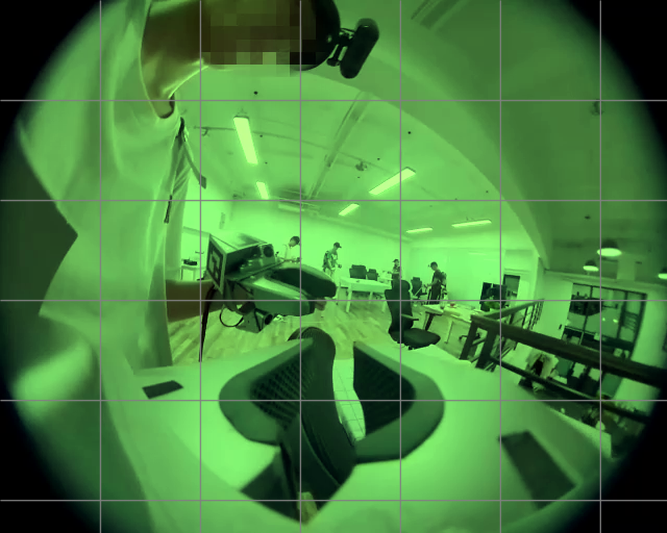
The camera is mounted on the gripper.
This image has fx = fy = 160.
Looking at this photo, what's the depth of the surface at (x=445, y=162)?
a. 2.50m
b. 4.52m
a
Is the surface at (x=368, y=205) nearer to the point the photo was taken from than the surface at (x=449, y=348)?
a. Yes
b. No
b
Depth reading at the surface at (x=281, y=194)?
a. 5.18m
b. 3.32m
a
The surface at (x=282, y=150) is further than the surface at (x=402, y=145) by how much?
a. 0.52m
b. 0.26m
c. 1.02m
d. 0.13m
a
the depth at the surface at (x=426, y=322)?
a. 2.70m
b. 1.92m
b
